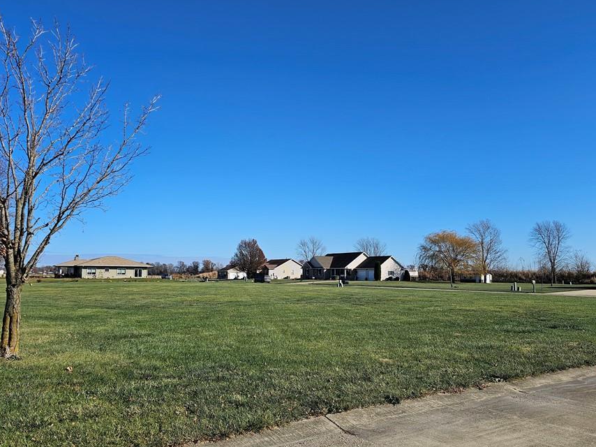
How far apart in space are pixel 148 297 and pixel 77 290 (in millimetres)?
13417

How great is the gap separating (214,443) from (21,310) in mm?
17650

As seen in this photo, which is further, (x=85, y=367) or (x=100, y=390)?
(x=85, y=367)

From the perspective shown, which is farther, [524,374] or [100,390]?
[524,374]

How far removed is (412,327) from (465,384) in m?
6.30

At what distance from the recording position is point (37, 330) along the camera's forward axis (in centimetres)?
1195

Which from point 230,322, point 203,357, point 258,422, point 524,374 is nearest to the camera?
point 258,422

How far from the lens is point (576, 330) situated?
11.9m

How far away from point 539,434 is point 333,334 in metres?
7.24

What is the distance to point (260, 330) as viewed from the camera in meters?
12.2

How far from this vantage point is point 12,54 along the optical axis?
25.3 feet

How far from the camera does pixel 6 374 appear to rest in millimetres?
6685

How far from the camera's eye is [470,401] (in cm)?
558

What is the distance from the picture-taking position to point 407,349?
29.5 feet

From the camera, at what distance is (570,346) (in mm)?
9353

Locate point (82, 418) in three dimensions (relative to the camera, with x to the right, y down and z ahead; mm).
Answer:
(-2272, 2048, 4659)

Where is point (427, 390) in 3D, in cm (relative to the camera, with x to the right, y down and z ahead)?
(173, 223, 597)

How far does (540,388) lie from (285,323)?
28.3ft

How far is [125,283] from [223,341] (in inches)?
2021

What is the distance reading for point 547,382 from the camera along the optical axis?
21.6 ft

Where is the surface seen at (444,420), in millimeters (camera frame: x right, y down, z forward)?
(1587, 2146, 4831)

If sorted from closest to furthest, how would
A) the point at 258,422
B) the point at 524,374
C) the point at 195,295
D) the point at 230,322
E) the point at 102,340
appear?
1. the point at 258,422
2. the point at 524,374
3. the point at 102,340
4. the point at 230,322
5. the point at 195,295

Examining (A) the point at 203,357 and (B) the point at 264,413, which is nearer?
(B) the point at 264,413
